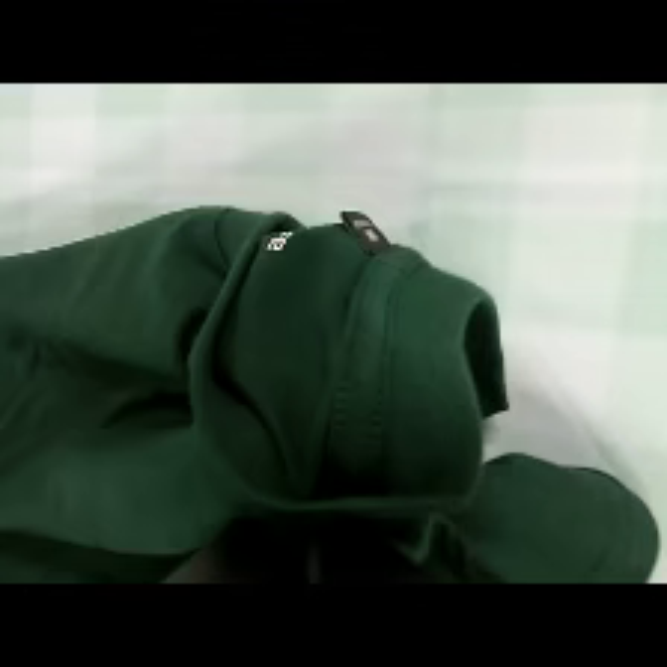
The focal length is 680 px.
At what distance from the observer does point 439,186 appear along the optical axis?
0.27 meters

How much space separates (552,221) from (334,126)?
0.321 feet

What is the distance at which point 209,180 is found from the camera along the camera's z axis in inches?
12.39

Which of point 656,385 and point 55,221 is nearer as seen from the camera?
point 656,385

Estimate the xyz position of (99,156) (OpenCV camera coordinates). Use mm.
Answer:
(-94, -106, 339)

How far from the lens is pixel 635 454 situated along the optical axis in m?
0.25

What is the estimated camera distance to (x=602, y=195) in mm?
249

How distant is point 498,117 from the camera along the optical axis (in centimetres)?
26.2

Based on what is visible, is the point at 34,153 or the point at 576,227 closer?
the point at 576,227

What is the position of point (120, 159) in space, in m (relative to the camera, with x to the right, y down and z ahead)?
(-0.083, -0.104, 0.334)

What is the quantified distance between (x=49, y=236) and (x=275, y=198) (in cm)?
13.0

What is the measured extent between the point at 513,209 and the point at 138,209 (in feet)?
0.57

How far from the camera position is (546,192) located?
25.6 cm

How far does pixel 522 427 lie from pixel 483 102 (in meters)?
0.13

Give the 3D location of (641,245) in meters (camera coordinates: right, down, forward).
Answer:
(0.125, -0.045, 0.244)

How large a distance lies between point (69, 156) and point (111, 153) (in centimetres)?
2.6

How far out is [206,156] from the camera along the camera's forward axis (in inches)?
12.38

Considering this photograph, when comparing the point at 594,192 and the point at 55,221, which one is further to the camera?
the point at 55,221

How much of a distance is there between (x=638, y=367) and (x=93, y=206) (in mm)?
257

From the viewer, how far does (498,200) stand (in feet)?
0.86

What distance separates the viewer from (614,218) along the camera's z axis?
0.811 ft
